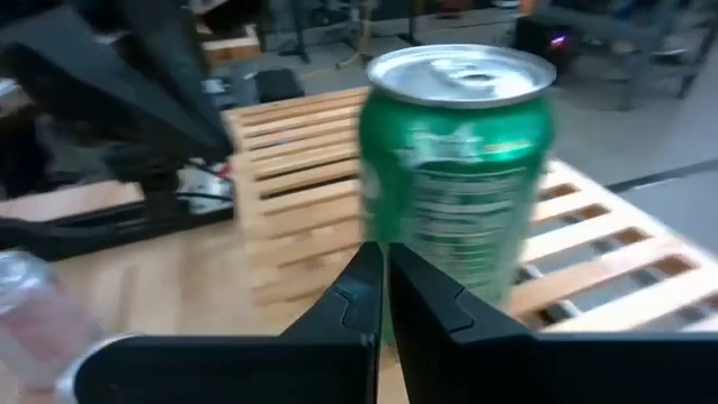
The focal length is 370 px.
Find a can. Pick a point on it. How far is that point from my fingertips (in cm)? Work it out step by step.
Where the fingertips would meet: at (392, 261), depth ~ 10.9 cm
Can: at (457, 119), depth ~ 12.7 cm
Forward = object depth - fingertip depth = 12.7 - 10.9 = 1.8 cm
Right of the fingertips ~ 2.4 cm
Down from the fingertips ~ -4.6 cm
Straight-line distance = sqrt(forward**2 + right**2 + down**2) = sqrt(1.8**2 + 2.4**2 + (-4.6)**2) = 5.5 cm
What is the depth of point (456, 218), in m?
0.136
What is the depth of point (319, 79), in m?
3.598
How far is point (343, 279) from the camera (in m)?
0.079
